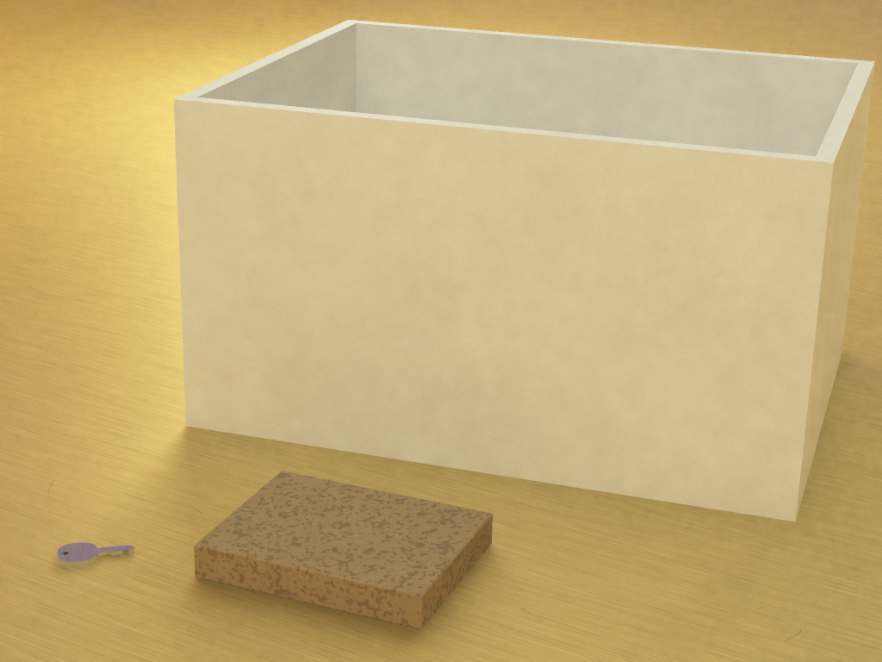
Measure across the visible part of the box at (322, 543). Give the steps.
Real size ≈ 14.1 cm
Endpoints: (219, 523), (466, 573)
Apparent size = √((466 − 219)² + (573 − 523)²) = 252 px
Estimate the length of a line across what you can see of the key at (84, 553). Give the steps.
Real size ≈ 4.2 cm
Endpoints: (58, 556), (133, 548)
Apparent size = √((133 − 58)² + (556 − 548)²) = 75 px
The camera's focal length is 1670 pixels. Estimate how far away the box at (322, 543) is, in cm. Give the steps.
Depth = focal length × real size / apparent size = 1670 × 14.1 / 252 = 93.4 cm
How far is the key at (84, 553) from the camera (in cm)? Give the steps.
Depth = focal length × real size / apparent size = 1670 × 4.2 / 75 = 93.5 cm
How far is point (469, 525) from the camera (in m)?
0.934
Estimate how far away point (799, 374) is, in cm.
96.0
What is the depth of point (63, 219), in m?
1.534
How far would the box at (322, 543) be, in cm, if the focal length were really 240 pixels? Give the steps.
Depth = focal length × real size / apparent size = 240 × 14.1 / 252 = 13.4 cm
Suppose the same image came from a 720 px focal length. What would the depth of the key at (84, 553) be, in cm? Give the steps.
Depth = focal length × real size / apparent size = 720 × 4.2 / 75 = 40.3 cm
